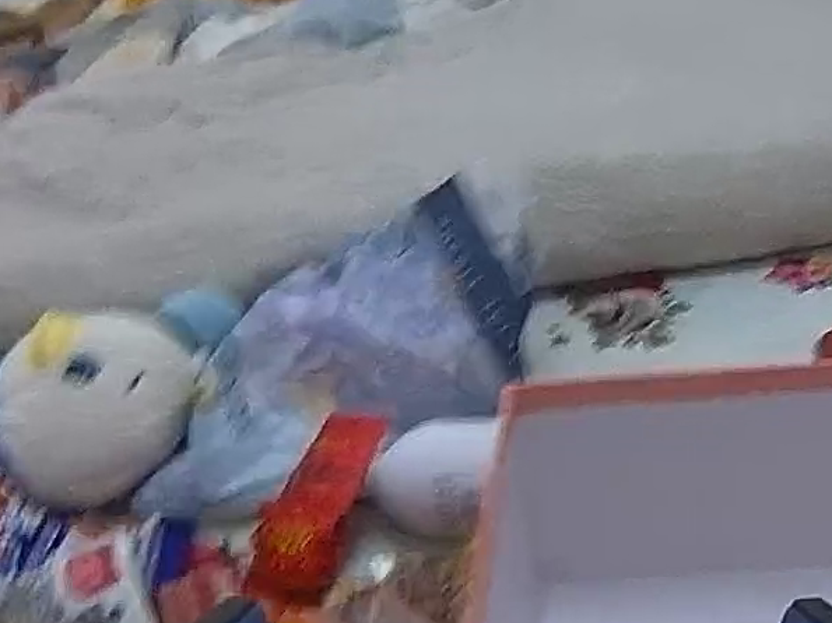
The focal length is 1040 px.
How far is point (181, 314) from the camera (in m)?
0.61
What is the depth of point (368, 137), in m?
0.80
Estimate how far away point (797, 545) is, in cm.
48.2
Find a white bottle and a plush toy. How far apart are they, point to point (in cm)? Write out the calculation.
White bottle: pixel (427, 478), depth ≈ 51.2 cm
Plush toy: pixel (101, 390), depth ≈ 54.6 cm
Difference in the image plane ≈ 19.2 cm
Depth difference = 54.6 - 51.2 = 3.4 cm
Straight-line distance = √(difference in the image plane² + depth difference²) = √(19.2² + 3.4²) = 19.5 cm
